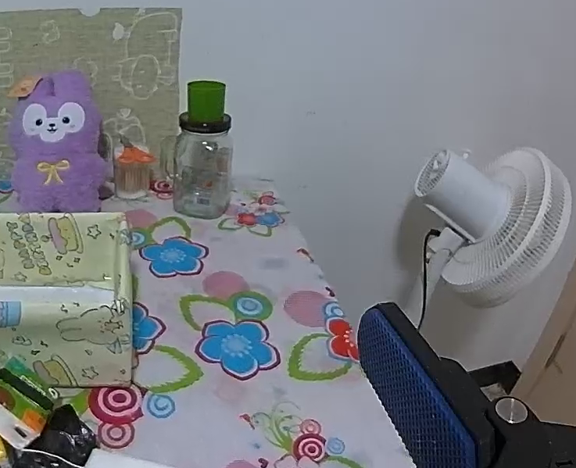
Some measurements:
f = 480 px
Need to know how much deeper the point at column 451, row 313 is than the point at column 185, row 213. [centimeters]
=> Close to 48.8 cm.
What distance is the point at column 269, row 394 from the camera at? [centimeters]
=> Its depth is about 42.0 cm.
How far away from the viewer does the point at column 375, row 411 sit? [centimeters]
=> About 41.4 cm.
How far away from the viewer does the point at column 149, row 216 sit? [centimeters]
=> 66.7 cm, roughly.
